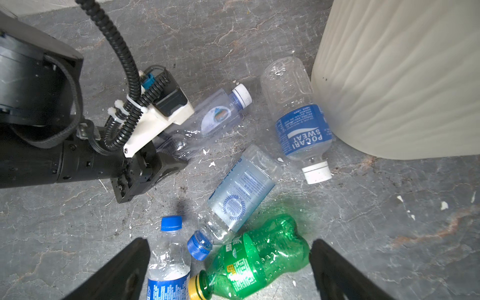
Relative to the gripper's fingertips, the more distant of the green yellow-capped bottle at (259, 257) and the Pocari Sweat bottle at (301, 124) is the Pocari Sweat bottle.
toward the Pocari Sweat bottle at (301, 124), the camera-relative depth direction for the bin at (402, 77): farther
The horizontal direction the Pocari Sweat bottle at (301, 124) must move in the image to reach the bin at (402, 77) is right.
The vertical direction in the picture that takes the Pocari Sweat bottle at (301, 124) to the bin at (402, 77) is up.
